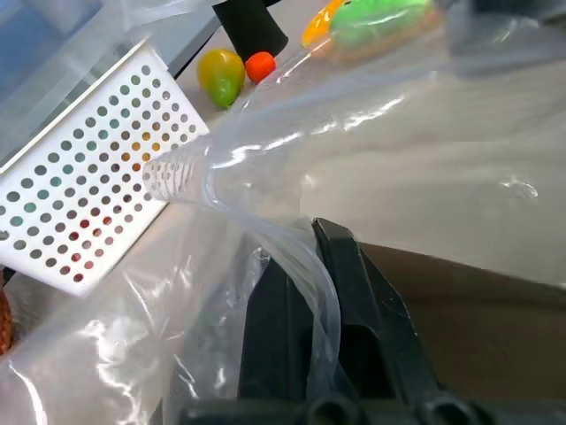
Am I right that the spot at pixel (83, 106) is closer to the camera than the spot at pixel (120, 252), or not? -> yes
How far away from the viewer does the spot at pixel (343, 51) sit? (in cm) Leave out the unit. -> 37.0
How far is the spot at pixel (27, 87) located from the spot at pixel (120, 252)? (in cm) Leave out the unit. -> 17.7
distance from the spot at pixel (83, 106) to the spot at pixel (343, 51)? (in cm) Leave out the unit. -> 26.6
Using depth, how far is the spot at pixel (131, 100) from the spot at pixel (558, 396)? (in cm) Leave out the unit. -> 38.2
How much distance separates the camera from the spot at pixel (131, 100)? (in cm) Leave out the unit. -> 35.0
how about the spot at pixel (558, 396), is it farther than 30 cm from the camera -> no
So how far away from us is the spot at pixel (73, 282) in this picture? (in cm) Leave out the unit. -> 35.0
